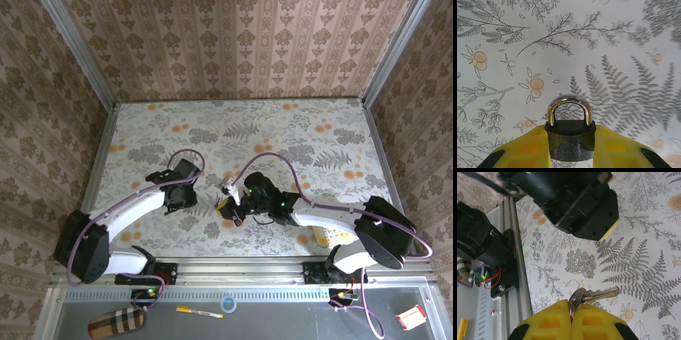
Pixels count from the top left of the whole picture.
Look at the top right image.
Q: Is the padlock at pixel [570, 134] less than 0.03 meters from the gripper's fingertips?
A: Yep
